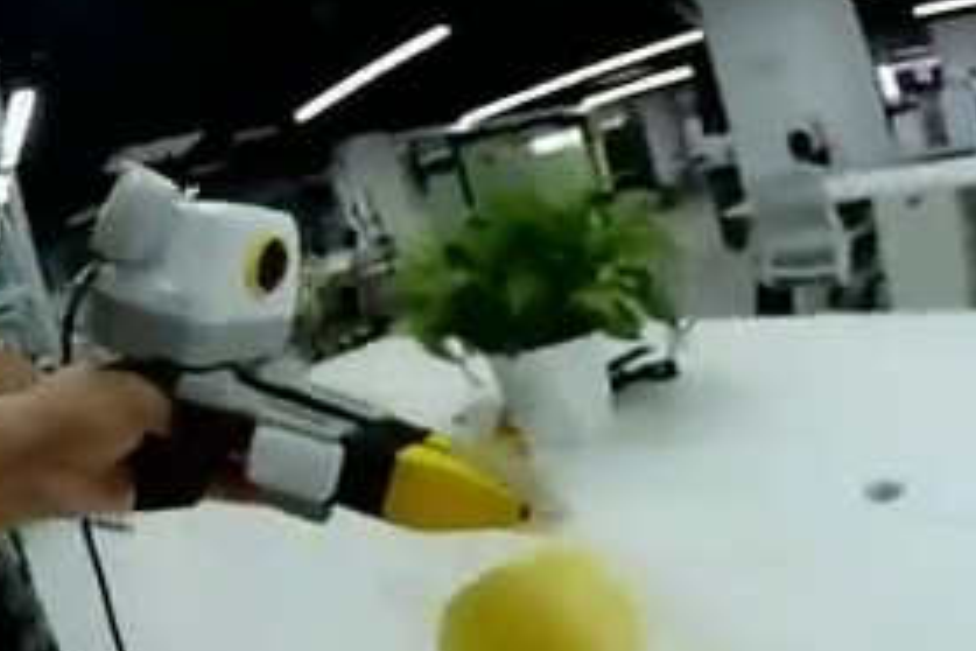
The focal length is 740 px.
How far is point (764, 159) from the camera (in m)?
4.743
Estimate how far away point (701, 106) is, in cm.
493.9
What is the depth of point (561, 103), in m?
5.219
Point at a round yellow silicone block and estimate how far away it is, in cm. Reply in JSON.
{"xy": [543, 635], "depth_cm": 24.8}
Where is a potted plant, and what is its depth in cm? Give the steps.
Pixel: (543, 274)
Edges: (489, 360), (629, 204)
Apparent span = √((629 − 489)² + (360 − 204)²) = 210 px
Real span ≈ 26.2 cm
Depth = focal length × real span / apparent span = 740 × 26.2 / 210 = 92.3 cm
